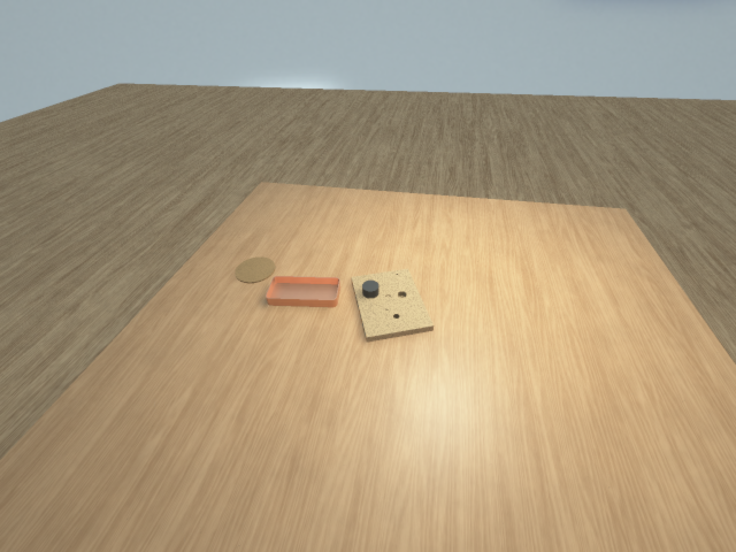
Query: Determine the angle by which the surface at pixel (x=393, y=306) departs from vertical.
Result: ~90 degrees
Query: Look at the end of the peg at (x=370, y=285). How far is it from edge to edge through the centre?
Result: ~36 millimeters
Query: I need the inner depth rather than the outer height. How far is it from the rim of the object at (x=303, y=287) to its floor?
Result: ~20 millimeters
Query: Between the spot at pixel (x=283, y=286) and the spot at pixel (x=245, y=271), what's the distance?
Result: ~114 millimeters
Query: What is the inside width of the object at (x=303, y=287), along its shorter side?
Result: ~69 millimeters
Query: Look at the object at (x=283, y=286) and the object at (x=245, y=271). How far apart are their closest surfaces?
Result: ~31 millimeters
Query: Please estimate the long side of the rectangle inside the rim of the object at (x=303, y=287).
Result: ~150 millimeters
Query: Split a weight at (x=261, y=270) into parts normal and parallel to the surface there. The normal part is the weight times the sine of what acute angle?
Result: ~90 degrees
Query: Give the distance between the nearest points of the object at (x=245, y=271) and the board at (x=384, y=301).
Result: ~192 millimeters
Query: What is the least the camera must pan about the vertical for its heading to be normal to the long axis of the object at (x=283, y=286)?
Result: ~4 degrees
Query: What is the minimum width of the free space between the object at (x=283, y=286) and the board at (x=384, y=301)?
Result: ~27 millimeters
